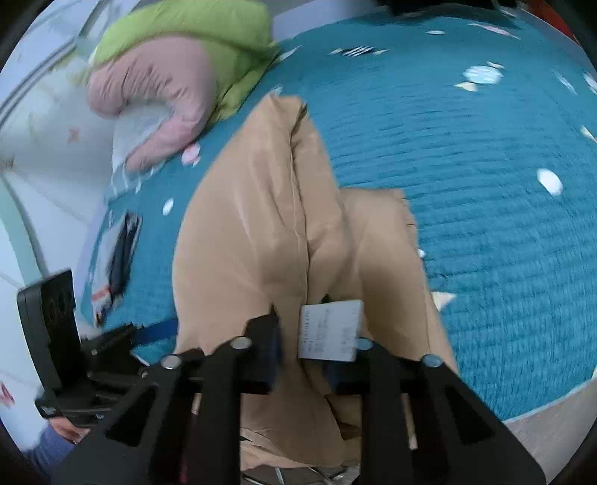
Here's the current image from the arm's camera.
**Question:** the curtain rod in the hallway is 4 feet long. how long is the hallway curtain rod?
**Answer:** the hallway curtain rod is 4 feet long.

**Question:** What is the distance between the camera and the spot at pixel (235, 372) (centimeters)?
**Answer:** 6.5 centimeters.

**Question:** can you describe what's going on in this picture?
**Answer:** a black gripper is holding up a piece of tan fabric with a white tag on it, over a bed with a patterned cover. some pink and green soft items are piled toward the far left corner. part of a person's hand shows at the lower left.

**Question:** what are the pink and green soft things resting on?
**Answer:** the blue bed cover

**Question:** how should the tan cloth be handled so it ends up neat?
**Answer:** grip it gently and smooth out the creases

